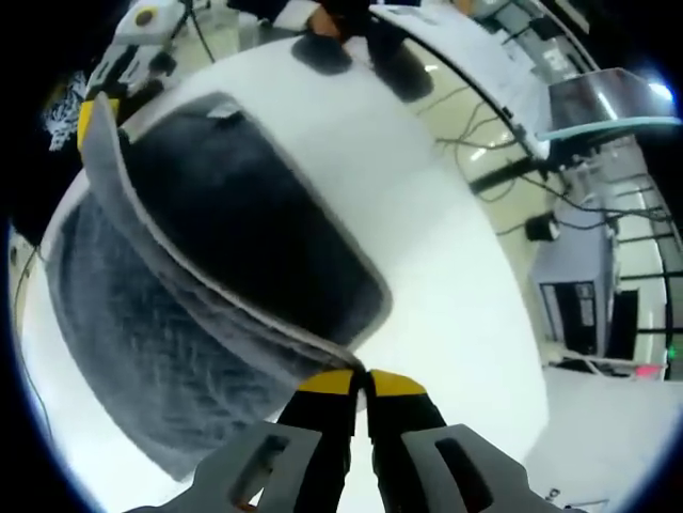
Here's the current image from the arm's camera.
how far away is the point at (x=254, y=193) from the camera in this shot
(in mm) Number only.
180
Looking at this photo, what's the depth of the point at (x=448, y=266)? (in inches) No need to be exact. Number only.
10
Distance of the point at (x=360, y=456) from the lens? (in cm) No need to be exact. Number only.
20
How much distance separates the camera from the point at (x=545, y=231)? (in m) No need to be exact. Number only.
1.38
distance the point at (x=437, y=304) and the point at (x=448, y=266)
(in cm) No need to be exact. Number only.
5
